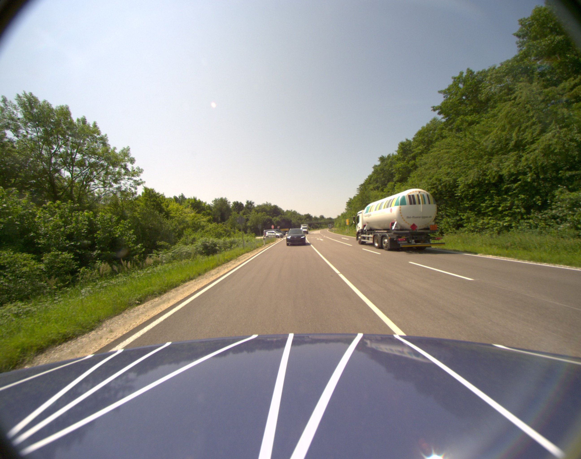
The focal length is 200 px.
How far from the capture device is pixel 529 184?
39.9 feet

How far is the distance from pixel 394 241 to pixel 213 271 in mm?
10073

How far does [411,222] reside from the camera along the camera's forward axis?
10.2 m

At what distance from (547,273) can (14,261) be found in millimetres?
16573

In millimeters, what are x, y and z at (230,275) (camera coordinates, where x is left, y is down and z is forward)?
(2350, 1674, 7812)

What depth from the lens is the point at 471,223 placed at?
1591cm

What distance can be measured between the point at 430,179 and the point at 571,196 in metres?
9.09

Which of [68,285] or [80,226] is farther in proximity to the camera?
[80,226]

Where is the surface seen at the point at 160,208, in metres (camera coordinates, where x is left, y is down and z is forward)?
(12.30, -2.23, 19.15)

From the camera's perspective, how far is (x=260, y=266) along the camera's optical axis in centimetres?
963

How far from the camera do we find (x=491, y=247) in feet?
39.5

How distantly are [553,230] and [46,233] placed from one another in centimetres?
2422

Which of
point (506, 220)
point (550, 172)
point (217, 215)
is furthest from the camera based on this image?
point (217, 215)

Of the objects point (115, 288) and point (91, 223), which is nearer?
point (115, 288)

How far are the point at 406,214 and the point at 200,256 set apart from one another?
13.0 metres

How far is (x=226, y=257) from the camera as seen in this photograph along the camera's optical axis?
12.5 meters

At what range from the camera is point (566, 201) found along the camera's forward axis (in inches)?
410

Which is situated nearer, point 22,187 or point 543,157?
point 543,157

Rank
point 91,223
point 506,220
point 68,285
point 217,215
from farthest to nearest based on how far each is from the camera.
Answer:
point 217,215
point 506,220
point 91,223
point 68,285

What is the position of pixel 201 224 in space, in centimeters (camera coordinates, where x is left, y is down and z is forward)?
(1011, -76, 2282)

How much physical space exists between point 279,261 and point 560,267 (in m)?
11.0

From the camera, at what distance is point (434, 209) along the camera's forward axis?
9532 mm

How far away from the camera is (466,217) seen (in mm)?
16051
